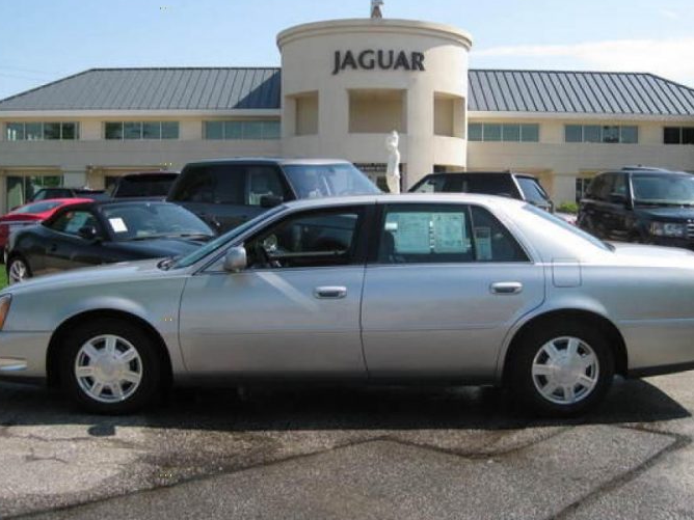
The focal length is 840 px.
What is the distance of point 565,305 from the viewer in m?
5.52

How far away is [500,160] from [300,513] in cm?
4193

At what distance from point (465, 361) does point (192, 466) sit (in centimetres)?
190

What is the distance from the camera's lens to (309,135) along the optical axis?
4108cm

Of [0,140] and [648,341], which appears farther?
[0,140]

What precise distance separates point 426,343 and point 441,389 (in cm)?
122

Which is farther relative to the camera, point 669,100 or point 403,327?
point 669,100

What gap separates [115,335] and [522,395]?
2.77m

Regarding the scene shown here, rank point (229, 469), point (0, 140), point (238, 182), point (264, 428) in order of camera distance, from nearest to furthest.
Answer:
point (229, 469)
point (264, 428)
point (238, 182)
point (0, 140)

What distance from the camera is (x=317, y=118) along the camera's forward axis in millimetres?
41480

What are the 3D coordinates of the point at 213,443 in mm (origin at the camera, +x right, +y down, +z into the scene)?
(-825, 1138, 5232)

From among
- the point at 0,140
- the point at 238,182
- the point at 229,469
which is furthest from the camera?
the point at 0,140

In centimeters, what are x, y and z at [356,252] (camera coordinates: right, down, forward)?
(7, -5, 574)

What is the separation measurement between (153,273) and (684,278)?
12.0 ft

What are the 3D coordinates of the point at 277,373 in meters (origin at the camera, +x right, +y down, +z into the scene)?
(-0.46, 0.76, 5.63)

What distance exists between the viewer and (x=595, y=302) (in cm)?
555

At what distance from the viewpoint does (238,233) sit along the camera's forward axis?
19.5ft

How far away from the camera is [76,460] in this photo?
493 centimetres

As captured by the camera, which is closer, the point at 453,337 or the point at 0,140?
the point at 453,337

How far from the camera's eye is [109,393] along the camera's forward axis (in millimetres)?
5824

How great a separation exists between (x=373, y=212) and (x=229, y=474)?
2.11 metres

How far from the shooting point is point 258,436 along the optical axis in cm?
539

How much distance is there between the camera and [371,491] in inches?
172
